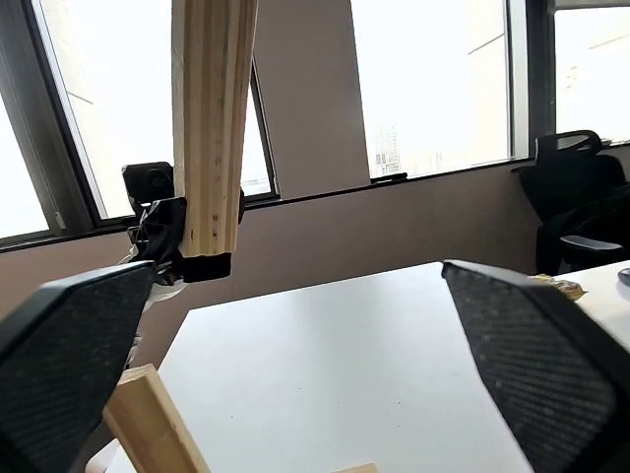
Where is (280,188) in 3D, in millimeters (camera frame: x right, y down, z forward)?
(-128, -329, 1512)

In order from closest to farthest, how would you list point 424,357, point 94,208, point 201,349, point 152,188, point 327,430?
point 152,188 → point 327,430 → point 424,357 → point 201,349 → point 94,208

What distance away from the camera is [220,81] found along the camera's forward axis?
0.607 ft

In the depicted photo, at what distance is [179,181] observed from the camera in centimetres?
22.4

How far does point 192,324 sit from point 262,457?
1.612 feet

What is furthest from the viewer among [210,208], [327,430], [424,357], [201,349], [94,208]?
[94,208]

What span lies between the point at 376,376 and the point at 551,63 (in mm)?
2010

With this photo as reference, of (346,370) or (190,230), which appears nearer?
(190,230)

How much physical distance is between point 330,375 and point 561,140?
1.723 meters

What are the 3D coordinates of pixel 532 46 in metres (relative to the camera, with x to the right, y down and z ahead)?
(1.201, -1.092, 1.566)

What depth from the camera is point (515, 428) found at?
0.064 m

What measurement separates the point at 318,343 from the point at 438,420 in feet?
0.881

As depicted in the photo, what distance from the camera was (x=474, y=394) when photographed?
42.2 cm

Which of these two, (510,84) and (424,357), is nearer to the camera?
(424,357)

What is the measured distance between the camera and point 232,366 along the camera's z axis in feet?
1.931

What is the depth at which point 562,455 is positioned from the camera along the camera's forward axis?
2.08 inches

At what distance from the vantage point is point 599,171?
1.398 metres

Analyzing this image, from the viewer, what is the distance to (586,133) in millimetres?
1423

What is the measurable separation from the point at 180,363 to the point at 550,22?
7.481ft

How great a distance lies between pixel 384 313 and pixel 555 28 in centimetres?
197.2

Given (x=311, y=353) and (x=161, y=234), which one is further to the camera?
(x=311, y=353)

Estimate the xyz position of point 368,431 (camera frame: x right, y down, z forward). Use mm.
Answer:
(84, 233, 394)

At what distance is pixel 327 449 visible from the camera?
14.88 inches
